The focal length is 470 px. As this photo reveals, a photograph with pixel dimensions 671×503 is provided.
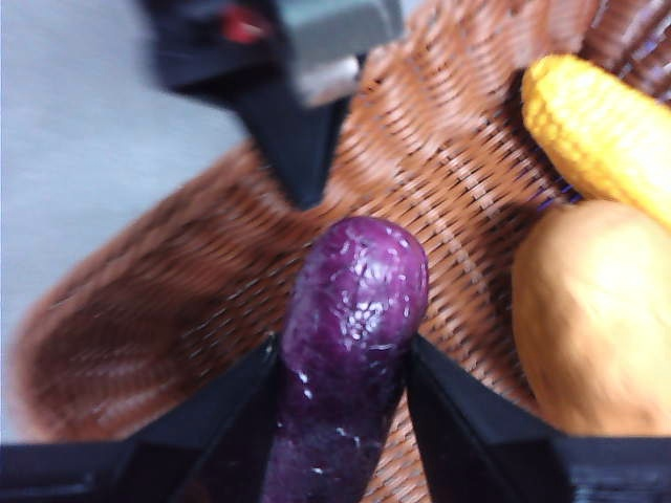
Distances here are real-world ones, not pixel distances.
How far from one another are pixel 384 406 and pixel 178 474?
0.046m

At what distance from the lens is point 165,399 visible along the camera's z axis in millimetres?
205

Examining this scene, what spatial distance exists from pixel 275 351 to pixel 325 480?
0.104ft

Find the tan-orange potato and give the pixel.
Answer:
(593, 314)

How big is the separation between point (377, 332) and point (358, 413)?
0.063ft

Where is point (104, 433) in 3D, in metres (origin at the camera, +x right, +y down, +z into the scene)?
(-0.090, 0.068, 0.181)

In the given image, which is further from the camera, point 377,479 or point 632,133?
point 632,133

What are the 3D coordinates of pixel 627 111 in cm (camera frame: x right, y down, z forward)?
(11.2, -5.6, 18.8)

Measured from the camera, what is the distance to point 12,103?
1.161 ft

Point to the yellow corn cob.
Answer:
(598, 126)

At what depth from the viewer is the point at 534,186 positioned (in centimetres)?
21.1

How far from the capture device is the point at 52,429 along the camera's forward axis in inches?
6.60

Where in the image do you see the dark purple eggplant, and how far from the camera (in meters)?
(351, 336), 0.097 meters

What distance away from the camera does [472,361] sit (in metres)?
0.209

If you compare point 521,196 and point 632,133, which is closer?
point 632,133

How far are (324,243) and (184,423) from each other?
0.045 m

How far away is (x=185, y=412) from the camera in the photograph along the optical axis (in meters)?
0.081

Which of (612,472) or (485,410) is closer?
(612,472)

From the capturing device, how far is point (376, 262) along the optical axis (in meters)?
0.099

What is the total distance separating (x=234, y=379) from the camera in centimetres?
9.3
